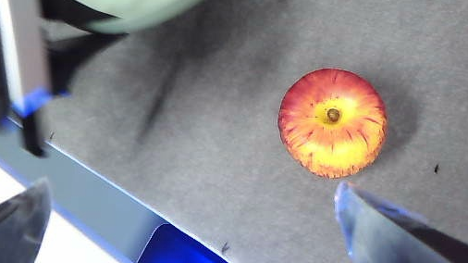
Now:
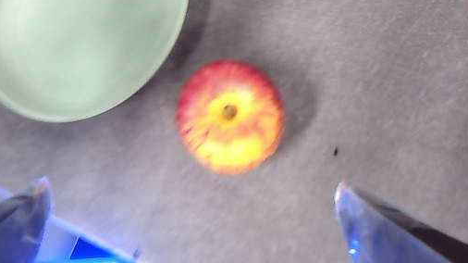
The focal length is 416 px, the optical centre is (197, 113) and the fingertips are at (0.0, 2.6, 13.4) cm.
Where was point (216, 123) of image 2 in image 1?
[320, 125]
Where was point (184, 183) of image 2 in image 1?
[276, 186]
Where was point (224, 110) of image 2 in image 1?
[328, 113]
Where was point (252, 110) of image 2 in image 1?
[357, 116]
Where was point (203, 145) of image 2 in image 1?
[305, 144]
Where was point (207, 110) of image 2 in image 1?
[311, 112]
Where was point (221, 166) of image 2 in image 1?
[321, 166]
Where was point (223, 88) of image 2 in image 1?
[328, 93]
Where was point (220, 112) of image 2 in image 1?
[324, 115]
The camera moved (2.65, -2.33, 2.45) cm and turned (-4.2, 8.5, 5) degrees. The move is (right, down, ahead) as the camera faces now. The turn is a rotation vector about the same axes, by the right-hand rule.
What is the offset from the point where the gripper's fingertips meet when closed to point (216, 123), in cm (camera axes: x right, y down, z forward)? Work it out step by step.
Match in image 1: (320, 125)
Lens distortion: small
Without the rotation = (320, 125) rotated by (4.2, -8.5, -5) degrees = (255, 87)
Parallax in x = 255 - 216 = 39 px
Pixels from centre = 255 - 197 = 58 px
Depth = (focal length * move right - pixels from centre * move ahead) / parallax = (416 * 2.65 - 58 * 2.45) / 39 = (1102.4 - 142.1) / 39 = 960.3 / 39 = 24.6 cm
Right of the camera = (x - centre x) * depth / focal length = (216 - 197) * 24.6 / 416 = 1.1 cm
Down from the camera = (y - centre y) * depth / focal length = (123 - 113) * 24.6 / 416 = 0.6 cm
From the fingertips = (right, down, depth) - fingertips = (1.1, 0.6, 24.6) - (0.0, 2.6, 13.4) = (1.1, -2.0, 11.2) cm
Would the fingertips close on that exact spot? no
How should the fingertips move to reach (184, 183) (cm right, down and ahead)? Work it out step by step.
Match in image 1: (276, 186)
Lens distortion: small
Without the rotation = (276, 186) rotated by (4.2, -8.5, -5) degrees = (218, 150)
Parallax in x = 218 - 184 = 34 px
Pixels from centre = 218 - 197 = 21 px
Depth = (focal length * move right - pixels from centre * move ahead) / parallax = (416 * 2.65 - 21 * 2.45) / 34 = (1102.4 - 51.45) / 34 = 1050.95 / 34 = 30.9 cm
Right of the camera = (x - centre x) * depth / focal length = (184 - 197) * 30.9 / 416 = -1.0 cm
Down from the camera = (y - centre y) * depth / focal length = (183 - 113) * 30.9 / 416 = 5.2 cm
From the fingertips = (right, down, depth) - fingertips = (-1.0, 5.2, 30.9) - (0.0, 2.6, 13.4) = (-1.0, 2.6, 17.5) cm
Would the fingertips close on that exact spot? no
